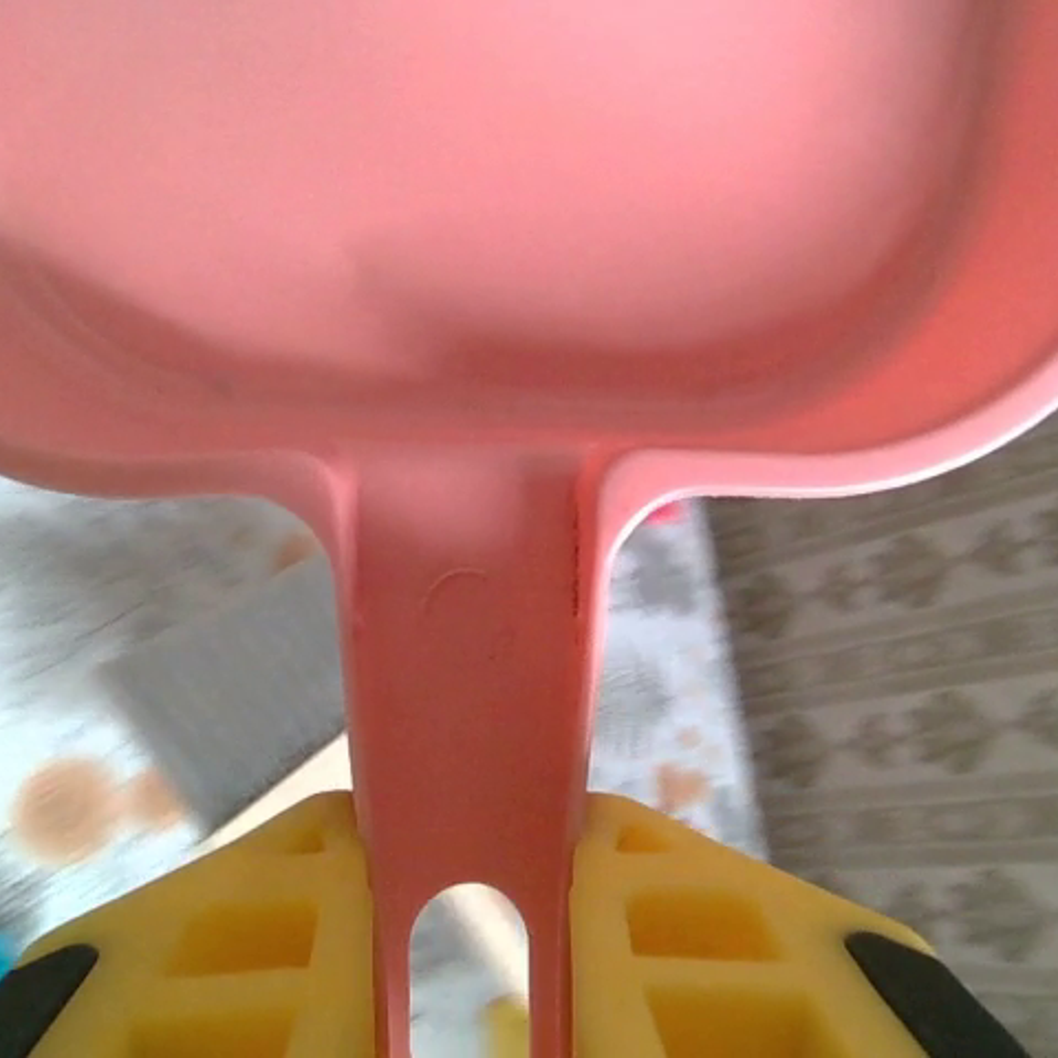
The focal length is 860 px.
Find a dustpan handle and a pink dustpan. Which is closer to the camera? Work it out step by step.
Dustpan handle: pixel (472, 552), depth ≈ 7.6 cm
Pink dustpan: pixel (468, 281), depth ≈ 10.8 cm
Comparison: 7.6 < 10.8
Closer to the camera: dustpan handle
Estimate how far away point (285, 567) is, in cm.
46.3
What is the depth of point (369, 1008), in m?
0.060
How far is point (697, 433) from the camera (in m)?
0.097
